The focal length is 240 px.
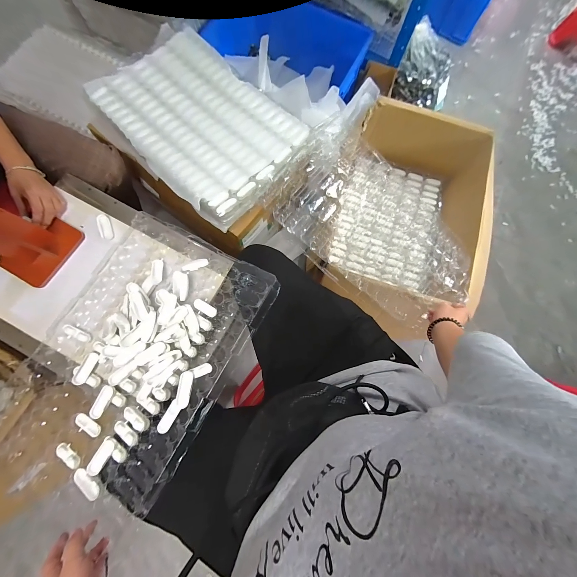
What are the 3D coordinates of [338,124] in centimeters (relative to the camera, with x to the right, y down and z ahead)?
(15.0, -49.7, 73.3)

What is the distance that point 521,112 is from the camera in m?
1.35

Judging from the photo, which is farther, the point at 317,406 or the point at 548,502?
the point at 317,406

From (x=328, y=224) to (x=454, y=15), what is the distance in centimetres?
173.8

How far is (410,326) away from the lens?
0.62 meters

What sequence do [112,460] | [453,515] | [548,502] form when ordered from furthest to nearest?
[112,460], [453,515], [548,502]

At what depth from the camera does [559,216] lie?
1228 millimetres

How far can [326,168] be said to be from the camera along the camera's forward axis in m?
0.69

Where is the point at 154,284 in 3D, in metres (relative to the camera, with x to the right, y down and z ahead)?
(-0.303, -0.010, 0.547)

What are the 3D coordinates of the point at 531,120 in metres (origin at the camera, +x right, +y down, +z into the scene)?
(1.341, -0.927, 1.339)

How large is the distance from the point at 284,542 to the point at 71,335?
59.5 cm

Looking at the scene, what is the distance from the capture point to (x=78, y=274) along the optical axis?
23.18 inches

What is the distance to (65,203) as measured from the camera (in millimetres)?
611

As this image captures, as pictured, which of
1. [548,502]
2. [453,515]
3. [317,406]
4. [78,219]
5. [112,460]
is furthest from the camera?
[78,219]

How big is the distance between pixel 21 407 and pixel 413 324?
931 mm

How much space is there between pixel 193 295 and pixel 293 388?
31.9 cm

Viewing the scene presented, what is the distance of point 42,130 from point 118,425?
0.77 m

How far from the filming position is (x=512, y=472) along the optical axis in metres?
0.14

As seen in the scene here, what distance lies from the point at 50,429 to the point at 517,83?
2433 mm

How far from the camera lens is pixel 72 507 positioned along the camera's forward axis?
44.2 centimetres

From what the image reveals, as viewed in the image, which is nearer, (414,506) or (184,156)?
(414,506)

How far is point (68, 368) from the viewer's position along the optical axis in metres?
0.52

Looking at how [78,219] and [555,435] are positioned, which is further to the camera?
[78,219]
